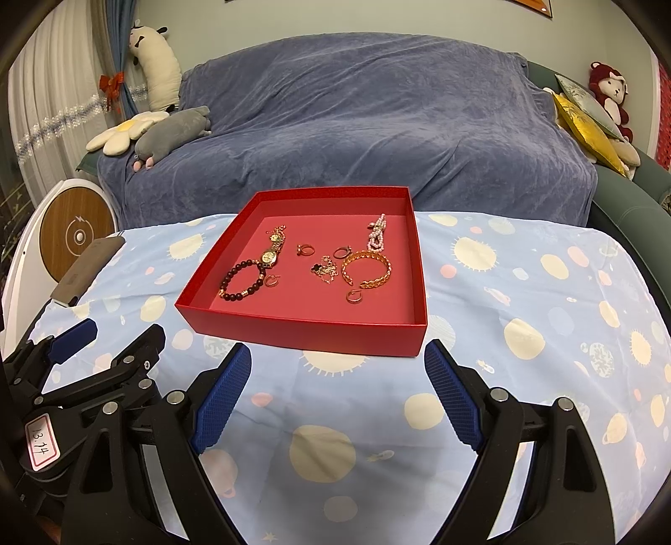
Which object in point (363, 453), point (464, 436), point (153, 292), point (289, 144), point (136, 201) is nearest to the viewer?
point (464, 436)

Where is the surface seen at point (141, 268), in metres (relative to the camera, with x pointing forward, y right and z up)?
(0.351, -0.331, 0.006)

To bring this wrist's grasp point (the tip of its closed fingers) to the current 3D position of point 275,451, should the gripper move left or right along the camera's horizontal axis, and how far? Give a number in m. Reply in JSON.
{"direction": "left", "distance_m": 0.049}

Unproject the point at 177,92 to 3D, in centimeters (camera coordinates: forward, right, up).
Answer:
(113.4, -103.4, 117.6)

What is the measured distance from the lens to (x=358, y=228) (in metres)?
0.367

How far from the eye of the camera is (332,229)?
14.57 inches

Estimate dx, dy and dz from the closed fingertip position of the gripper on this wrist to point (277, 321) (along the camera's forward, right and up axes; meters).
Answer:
(0.074, -0.048, -0.003)

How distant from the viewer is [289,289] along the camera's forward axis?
11.61 inches

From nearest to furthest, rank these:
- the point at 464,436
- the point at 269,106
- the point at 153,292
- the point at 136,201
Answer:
the point at 464,436 < the point at 153,292 < the point at 136,201 < the point at 269,106

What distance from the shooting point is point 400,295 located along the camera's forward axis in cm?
26.9

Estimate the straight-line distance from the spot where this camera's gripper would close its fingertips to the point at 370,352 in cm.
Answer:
10.0

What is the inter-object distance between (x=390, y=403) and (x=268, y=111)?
1256 mm

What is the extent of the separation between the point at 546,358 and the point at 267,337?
0.277 m

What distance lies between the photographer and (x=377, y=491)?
136 millimetres

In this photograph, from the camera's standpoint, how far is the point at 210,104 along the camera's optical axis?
1116 mm

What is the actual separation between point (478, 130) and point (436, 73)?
0.422 m

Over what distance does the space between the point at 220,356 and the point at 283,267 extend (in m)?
0.138

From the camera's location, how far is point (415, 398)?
19.0 cm

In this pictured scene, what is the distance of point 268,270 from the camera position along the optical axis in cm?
32.2

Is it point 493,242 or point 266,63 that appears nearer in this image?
point 493,242

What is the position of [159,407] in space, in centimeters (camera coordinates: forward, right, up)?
(6.1, -5.7, -4.4)

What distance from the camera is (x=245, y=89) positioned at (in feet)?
3.520

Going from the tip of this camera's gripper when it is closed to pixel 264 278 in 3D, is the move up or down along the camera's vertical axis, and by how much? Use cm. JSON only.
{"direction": "up", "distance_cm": 2.9}

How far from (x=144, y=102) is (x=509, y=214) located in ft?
7.314

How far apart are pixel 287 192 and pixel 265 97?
0.976 m

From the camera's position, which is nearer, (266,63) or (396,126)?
(396,126)

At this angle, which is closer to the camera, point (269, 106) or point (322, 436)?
point (322, 436)
